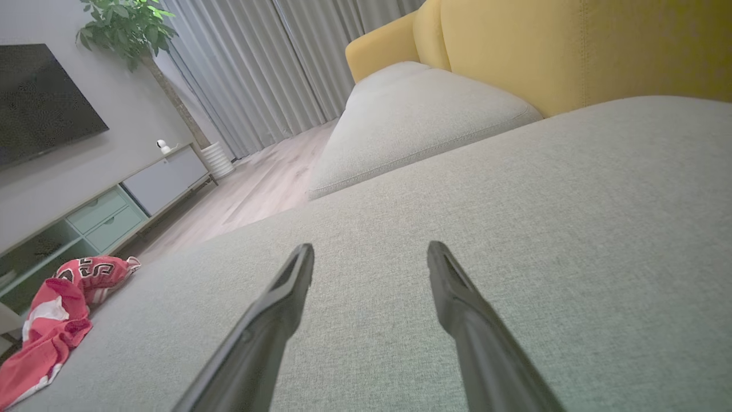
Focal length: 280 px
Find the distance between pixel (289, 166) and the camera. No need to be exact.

2.5 m

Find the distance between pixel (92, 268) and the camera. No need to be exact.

0.5 m

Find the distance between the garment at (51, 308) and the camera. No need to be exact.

0.4 m

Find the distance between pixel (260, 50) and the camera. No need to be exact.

3.3 m

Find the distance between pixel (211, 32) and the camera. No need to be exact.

3.2 m

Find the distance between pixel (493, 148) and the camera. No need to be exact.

0.4 m

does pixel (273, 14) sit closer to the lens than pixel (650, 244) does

Nope

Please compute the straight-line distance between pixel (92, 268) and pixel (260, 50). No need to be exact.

3.6 m

